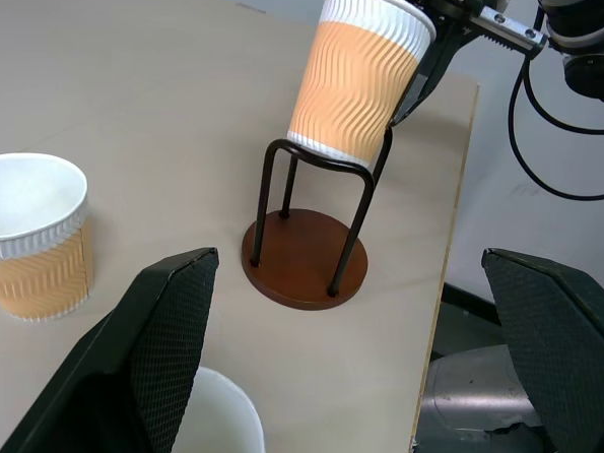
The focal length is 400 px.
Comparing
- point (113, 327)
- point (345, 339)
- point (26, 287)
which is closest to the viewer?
point (113, 327)

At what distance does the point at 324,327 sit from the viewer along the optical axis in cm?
30.0

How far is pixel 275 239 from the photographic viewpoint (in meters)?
0.34

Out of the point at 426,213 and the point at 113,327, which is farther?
the point at 426,213

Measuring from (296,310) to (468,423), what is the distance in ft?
0.86

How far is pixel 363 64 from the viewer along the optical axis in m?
0.23

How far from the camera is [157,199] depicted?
1.186 feet

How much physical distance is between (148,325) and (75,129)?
0.42m

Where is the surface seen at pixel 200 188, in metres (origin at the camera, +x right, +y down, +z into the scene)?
(-0.096, -0.036, 0.379)

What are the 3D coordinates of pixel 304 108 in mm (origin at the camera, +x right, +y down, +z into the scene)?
(1, -73, 248)

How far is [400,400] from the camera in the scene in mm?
273

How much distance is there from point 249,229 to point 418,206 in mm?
183

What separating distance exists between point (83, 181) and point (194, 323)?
18.5 cm

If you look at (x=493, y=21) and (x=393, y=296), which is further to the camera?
(x=393, y=296)

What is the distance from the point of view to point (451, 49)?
26.5 centimetres

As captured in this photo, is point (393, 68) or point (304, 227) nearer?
point (393, 68)

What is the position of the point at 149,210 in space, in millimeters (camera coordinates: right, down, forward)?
(-133, -14, 350)

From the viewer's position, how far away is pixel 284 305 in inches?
11.98

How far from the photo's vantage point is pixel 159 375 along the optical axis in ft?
0.23

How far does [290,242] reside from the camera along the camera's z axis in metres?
0.34

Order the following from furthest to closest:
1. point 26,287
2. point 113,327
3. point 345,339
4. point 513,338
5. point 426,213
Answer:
point 426,213 → point 345,339 → point 26,287 → point 513,338 → point 113,327

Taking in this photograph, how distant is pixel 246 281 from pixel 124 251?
0.324 ft

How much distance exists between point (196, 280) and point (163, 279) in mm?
15
